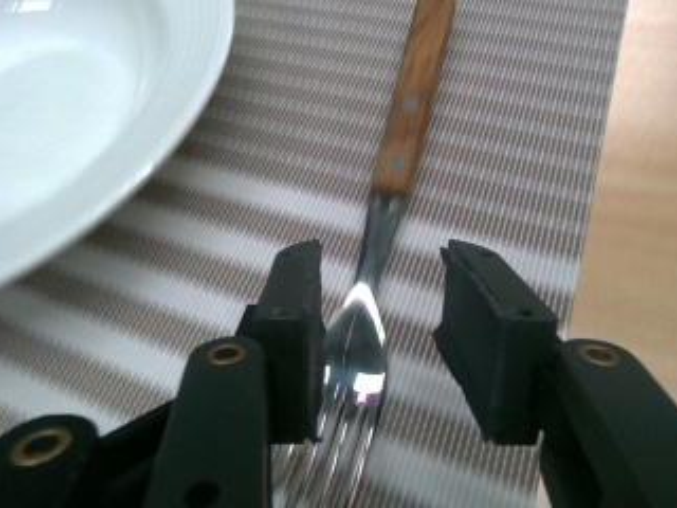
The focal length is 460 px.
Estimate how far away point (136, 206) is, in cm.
17.1
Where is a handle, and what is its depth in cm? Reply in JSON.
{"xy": [409, 111], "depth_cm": 16.8}
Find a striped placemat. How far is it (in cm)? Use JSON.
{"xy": [72, 343], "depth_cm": 14.8}
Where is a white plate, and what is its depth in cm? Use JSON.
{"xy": [53, 89], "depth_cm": 19.9}
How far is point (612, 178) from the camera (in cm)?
15.4
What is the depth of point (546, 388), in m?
0.072
